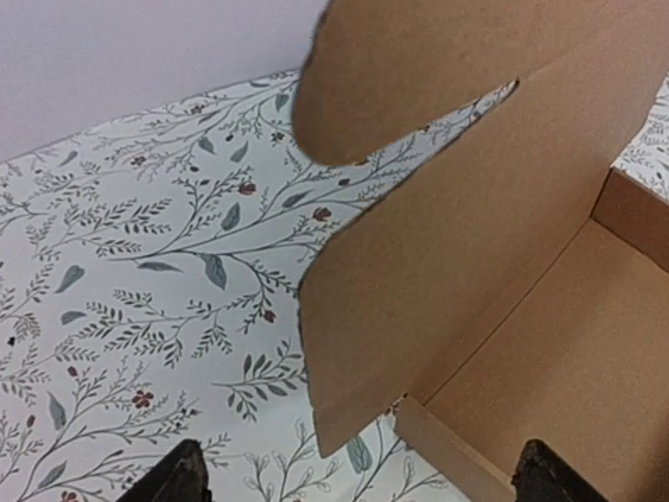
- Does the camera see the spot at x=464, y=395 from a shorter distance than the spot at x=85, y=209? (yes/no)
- yes
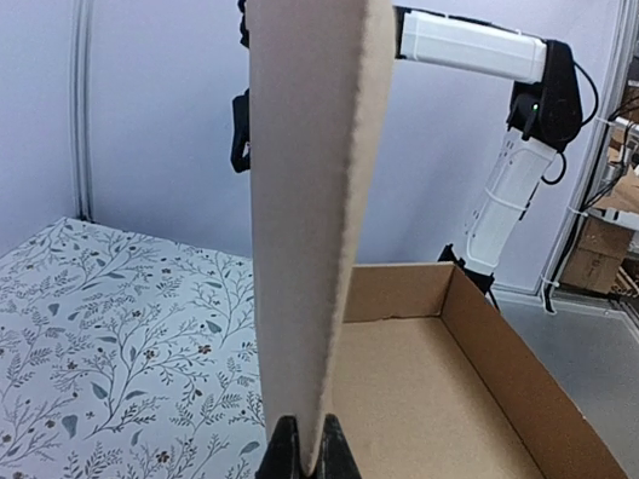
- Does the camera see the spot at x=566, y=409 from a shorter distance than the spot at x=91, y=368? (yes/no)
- yes
